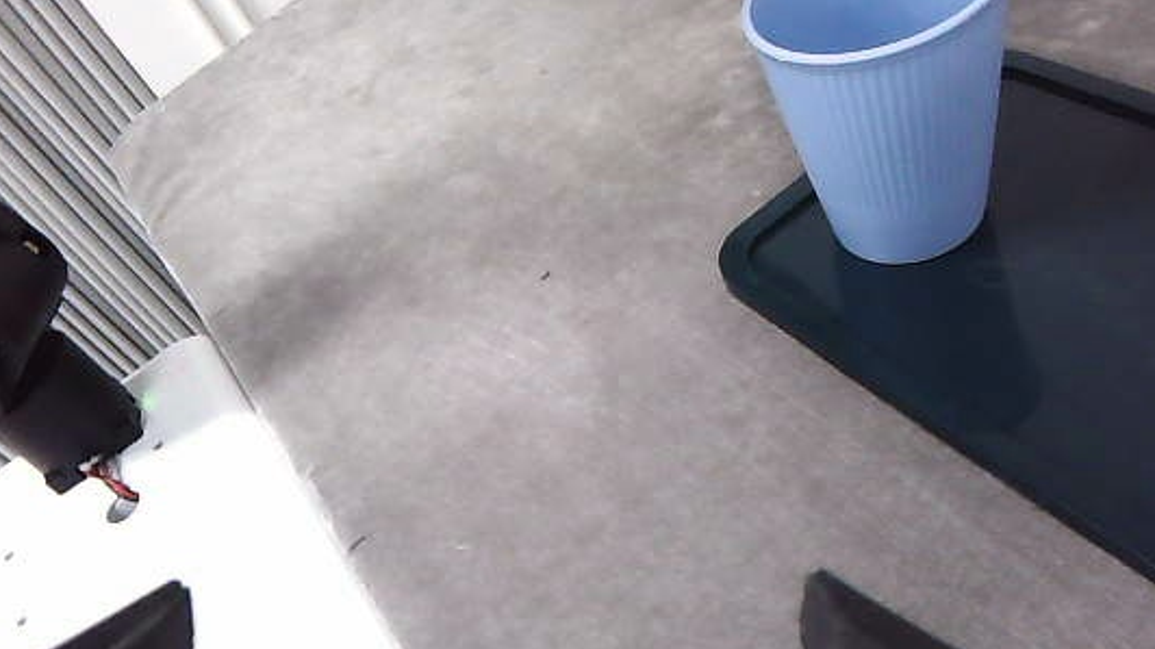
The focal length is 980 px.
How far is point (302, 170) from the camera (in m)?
0.633
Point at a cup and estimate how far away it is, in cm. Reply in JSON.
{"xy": [873, 22], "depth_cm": 36.0}
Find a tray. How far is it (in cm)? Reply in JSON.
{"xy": [1023, 344], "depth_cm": 33.6}
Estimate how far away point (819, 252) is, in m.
0.400
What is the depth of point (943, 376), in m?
0.341
